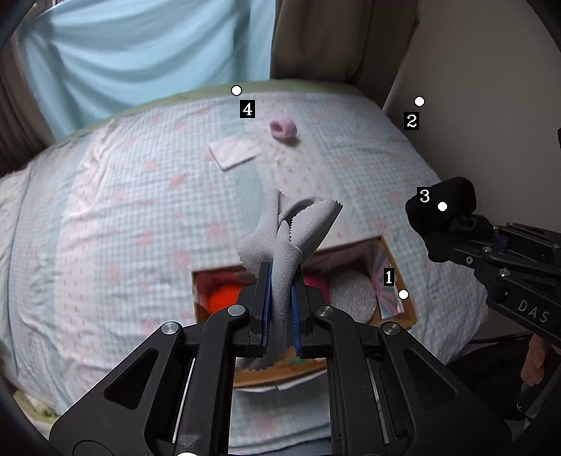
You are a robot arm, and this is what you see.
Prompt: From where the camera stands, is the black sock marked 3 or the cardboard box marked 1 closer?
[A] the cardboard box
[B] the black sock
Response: [B]

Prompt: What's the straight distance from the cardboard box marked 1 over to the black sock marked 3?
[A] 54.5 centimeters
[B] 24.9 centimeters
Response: [B]

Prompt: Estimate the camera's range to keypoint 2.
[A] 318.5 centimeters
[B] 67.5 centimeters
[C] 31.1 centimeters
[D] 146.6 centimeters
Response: [B]

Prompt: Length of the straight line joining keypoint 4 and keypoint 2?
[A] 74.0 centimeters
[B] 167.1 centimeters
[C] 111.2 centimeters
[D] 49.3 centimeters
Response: [A]

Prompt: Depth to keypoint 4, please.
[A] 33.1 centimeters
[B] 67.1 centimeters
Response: [B]

